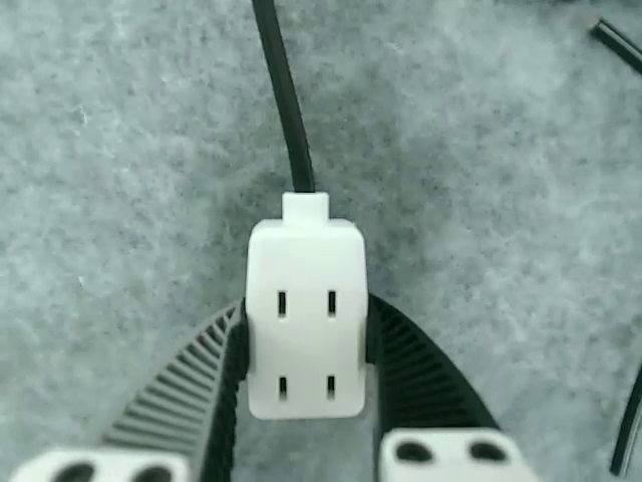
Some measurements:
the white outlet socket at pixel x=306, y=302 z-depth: 12 centimeters
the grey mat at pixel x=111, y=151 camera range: 13 centimeters
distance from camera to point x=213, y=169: 13 centimeters
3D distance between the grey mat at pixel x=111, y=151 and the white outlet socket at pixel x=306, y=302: 7 centimeters
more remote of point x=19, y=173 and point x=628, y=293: point x=628, y=293
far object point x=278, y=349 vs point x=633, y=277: point x=633, y=277
